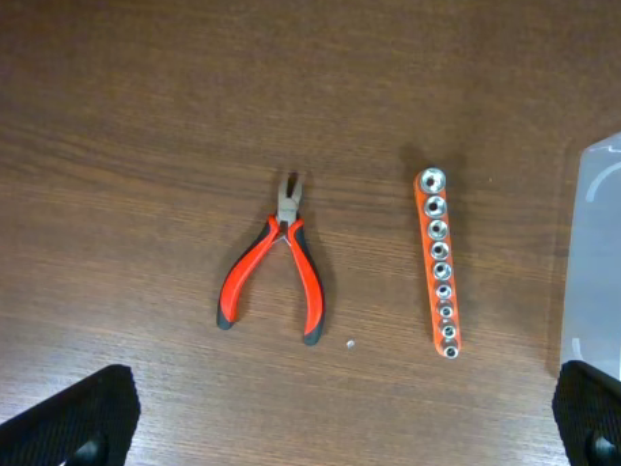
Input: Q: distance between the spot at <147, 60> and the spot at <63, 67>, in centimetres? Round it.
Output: ~6 cm
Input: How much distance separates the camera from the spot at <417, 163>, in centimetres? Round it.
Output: ~29 cm
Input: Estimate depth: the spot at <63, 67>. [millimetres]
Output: ~317 mm
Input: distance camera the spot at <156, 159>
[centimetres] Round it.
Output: ~31 cm
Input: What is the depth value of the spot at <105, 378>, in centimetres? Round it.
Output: ~9 cm
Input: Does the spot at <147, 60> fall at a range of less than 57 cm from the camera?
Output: Yes
